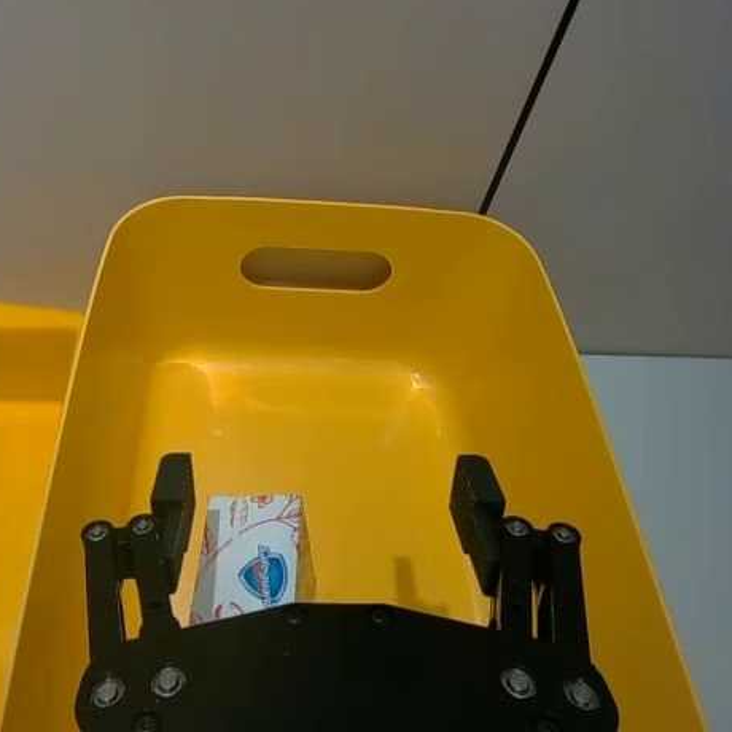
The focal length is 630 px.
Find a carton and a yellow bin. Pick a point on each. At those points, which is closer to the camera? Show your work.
Carton: pixel (256, 552), depth ~ 21.5 cm
Yellow bin: pixel (327, 350), depth ~ 38.5 cm
Compare the depths: 21.5 < 38.5
Answer: carton
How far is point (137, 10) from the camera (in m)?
0.23
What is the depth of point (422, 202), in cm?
31.1
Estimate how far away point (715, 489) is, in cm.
35.3
